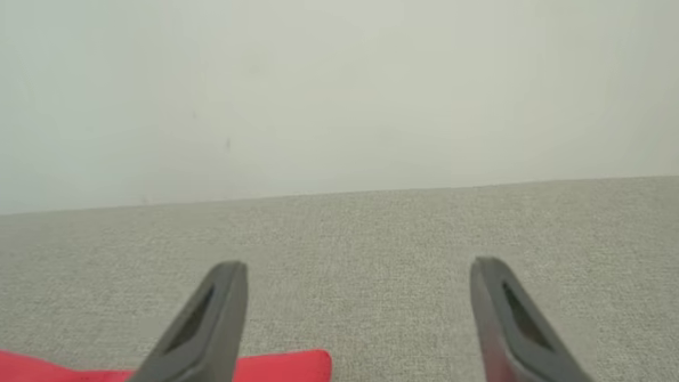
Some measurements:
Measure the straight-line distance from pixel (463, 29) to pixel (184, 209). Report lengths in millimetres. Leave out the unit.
341
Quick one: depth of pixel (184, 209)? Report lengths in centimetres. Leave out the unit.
49.2
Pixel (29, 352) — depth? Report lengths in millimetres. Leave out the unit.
319
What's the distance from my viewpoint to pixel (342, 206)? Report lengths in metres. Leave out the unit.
0.464
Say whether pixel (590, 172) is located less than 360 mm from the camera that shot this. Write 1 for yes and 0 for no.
0
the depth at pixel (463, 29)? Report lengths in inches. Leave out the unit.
23.8
